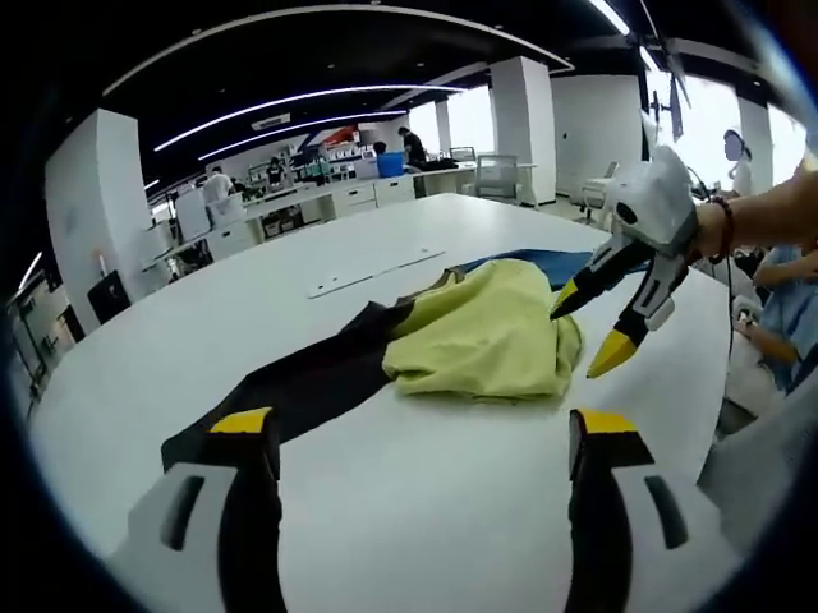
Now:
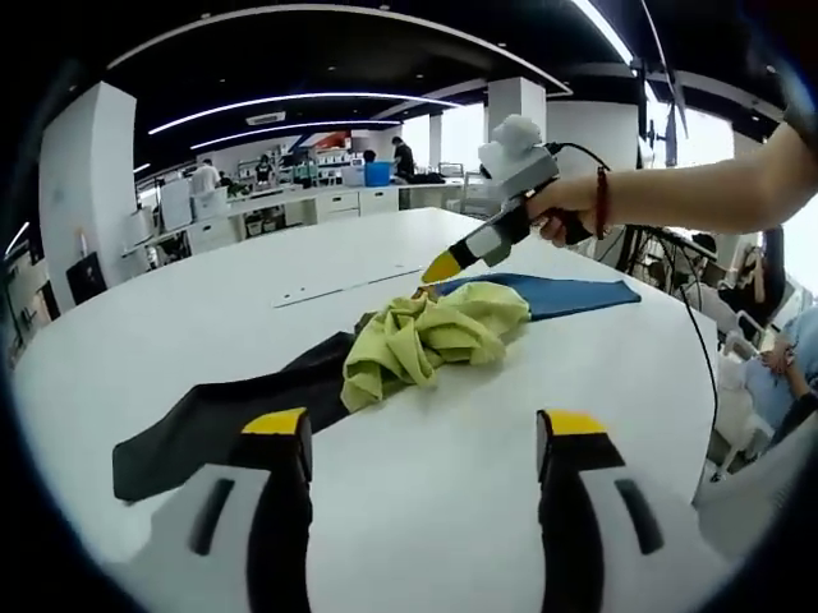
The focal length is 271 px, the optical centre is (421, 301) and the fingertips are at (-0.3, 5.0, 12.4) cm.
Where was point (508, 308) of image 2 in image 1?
[530, 282]
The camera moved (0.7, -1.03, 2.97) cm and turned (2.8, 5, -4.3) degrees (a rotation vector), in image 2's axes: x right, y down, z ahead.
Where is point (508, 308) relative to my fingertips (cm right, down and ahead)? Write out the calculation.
Match in image 1: (530, 282)
Lens distortion: small
With the camera's turn undone = (530, 282) rotated by (-2.8, -5, 4.3) degrees = (504, 303)
Shift in y = 303 − 308 = -5 px, too small to triangulate
Depth ≈ 33.7 cm
Right of the camera ≈ 11.2 cm
Down from the camera ≈ 1.0 cm
From the fingertips = (right, down, depth) − fingertips = (11.2, 1.0, 33.7) − (-0.3, 5.0, 12.4) = (11.5, -4.0, 21.3) cm
Would closing now pinch that exact spot? no
